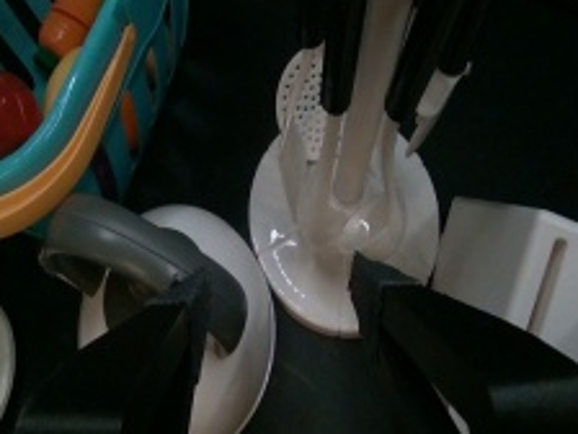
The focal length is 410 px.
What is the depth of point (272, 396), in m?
0.265
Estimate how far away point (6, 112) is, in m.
0.298
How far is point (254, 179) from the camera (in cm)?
30.5
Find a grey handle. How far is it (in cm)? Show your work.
Position in the image: (86, 236)
Edge pixels: (50, 227), (245, 309)
Span in pixels = √((245 - 50)² + (309 - 227)²) = 212 px
Real span ≈ 9.2 cm
Depth = focal length × real span / span in pixels = 410 × 9.2 / 212 = 17.8 cm
